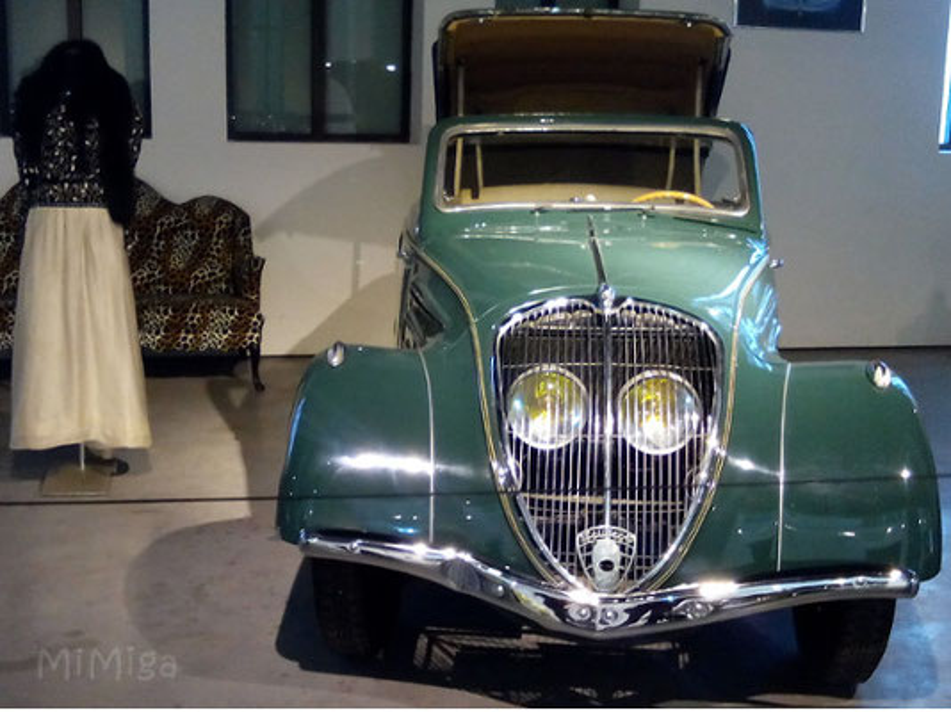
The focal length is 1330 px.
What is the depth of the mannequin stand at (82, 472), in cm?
523.8
